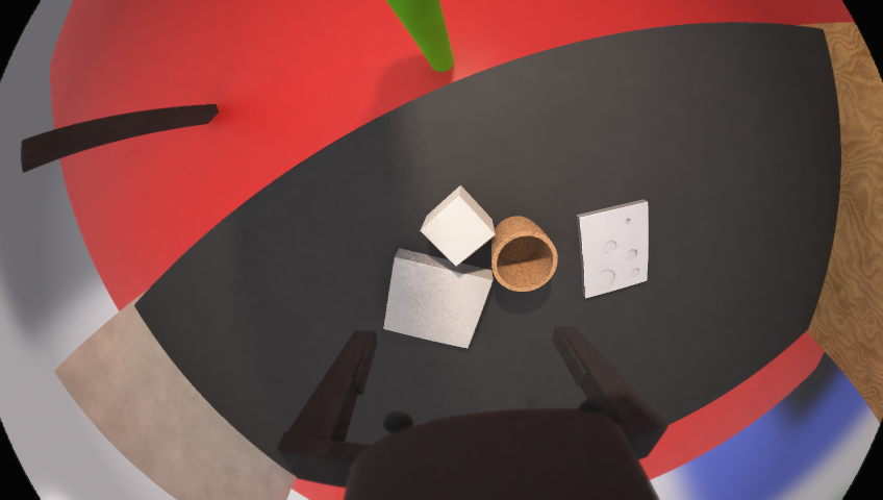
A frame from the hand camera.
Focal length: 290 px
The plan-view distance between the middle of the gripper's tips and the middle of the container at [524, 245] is 2 inches.
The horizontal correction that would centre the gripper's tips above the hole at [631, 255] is 7 inches.
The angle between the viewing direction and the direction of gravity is 25 deg.
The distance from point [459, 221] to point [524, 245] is 3 inches.
